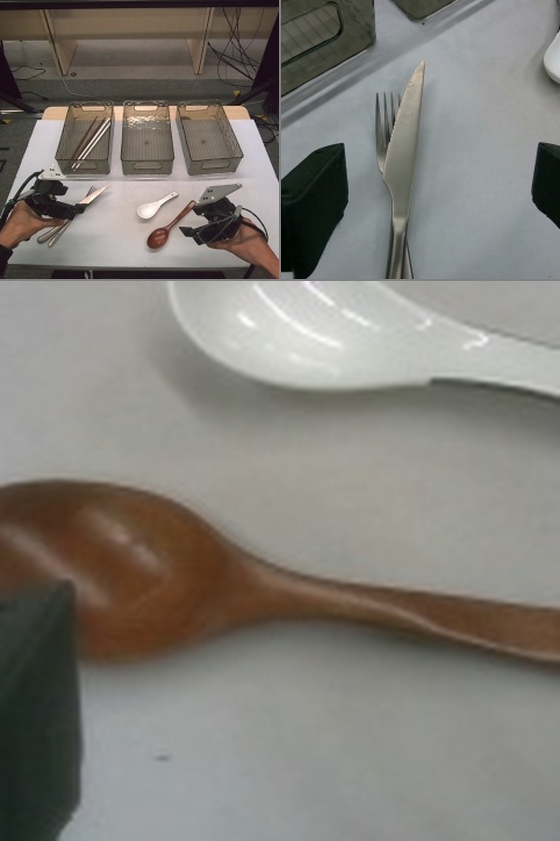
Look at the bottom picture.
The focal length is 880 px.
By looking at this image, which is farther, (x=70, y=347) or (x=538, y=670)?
(x=70, y=347)

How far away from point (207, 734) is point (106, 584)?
0.125 ft

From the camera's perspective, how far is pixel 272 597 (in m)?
0.185

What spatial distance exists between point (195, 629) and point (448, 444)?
0.076 m

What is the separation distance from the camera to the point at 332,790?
0.588ft

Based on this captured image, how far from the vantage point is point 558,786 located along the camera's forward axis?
17.7cm

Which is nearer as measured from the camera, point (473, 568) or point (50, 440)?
point (473, 568)

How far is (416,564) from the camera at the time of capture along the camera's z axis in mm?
198

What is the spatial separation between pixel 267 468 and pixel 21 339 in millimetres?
78

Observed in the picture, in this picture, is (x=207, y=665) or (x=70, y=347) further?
(x=70, y=347)

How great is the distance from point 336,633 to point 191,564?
0.116 feet

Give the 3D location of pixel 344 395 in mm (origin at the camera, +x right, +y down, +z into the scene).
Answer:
(16, -40, 217)

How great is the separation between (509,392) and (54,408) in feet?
0.365

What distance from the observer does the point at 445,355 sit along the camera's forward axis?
0.205 m

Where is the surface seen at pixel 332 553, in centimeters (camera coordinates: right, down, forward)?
(1.2, -0.2, 20.0)

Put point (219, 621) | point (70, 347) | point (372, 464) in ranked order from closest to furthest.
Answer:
point (219, 621) → point (372, 464) → point (70, 347)

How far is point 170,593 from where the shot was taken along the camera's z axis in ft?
0.598

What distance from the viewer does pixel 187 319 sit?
20.4cm

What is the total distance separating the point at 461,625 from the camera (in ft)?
0.603

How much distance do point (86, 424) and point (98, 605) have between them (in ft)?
0.192

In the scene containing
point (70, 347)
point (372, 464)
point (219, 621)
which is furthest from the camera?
point (70, 347)

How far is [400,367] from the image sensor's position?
0.673 ft

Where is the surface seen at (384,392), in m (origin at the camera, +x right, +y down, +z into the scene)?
(0.025, -0.041, 0.217)
